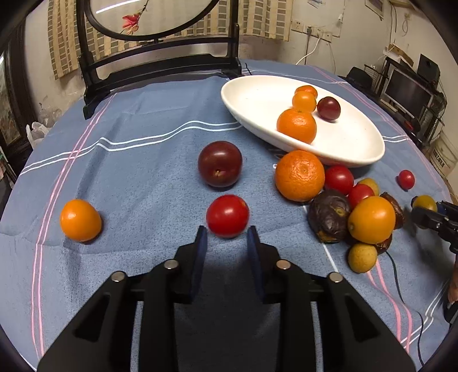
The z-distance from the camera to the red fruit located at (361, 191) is 0.12m.
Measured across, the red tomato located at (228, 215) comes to 0.03m.
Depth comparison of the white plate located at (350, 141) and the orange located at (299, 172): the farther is the white plate.
